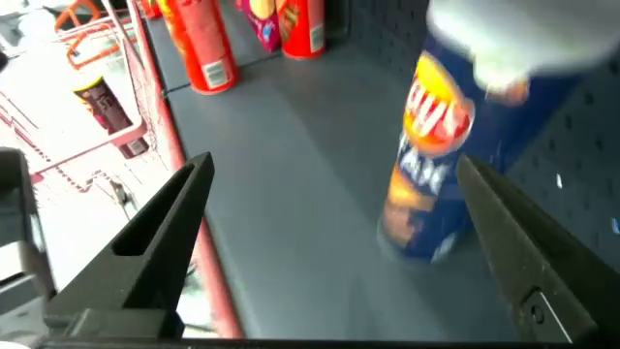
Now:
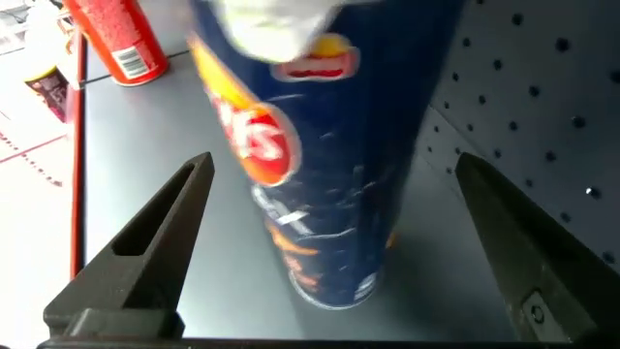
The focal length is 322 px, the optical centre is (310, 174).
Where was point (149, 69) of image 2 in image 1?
[228, 79]
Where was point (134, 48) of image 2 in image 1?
[219, 62]
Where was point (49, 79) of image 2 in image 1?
[97, 88]
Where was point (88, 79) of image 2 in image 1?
[169, 88]
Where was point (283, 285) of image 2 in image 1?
[386, 247]
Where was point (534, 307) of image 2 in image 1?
on the gripper
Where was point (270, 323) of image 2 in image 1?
[383, 274]
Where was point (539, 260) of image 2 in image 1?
on the gripper
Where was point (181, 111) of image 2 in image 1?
[266, 115]
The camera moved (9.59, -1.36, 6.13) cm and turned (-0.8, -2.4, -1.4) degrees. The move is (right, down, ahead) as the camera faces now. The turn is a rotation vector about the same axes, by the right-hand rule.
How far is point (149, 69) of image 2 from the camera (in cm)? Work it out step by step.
Match in image 1: (228, 79)
Lens distortion: small
Without the rotation = (228, 79) rotated by (0.8, 2.4, 1.4) degrees = (244, 73)
Disparity in x = 244 - 149 = 95 px
Pixels from centre = 244 - 310 = -66 px
Depth = (focal length * move right - pixels from centre * move ahead) / disparity = (322 * 9.59 - (-66) * 6.13) / 95 = (3087.98 - (-404.58)) / 95 = 3492.56 / 95 = 36.8 cm
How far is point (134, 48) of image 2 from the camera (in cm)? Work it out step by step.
Match in image 1: (219, 62)
Lens distortion: small
Without the rotation = (219, 62) rotated by (0.8, 2.4, 1.4) degrees = (236, 56)
Disparity in x = 236 - 134 = 102 px
Pixels from centre = 236 - 310 = -74 px
Depth = (focal length * move right - pixels from centre * move ahead) / disparity = (322 * 9.59 - (-74) * 6.13) / 102 = (3087.98 - (-453.62)) / 102 = 3541.6 / 102 = 34.7 cm
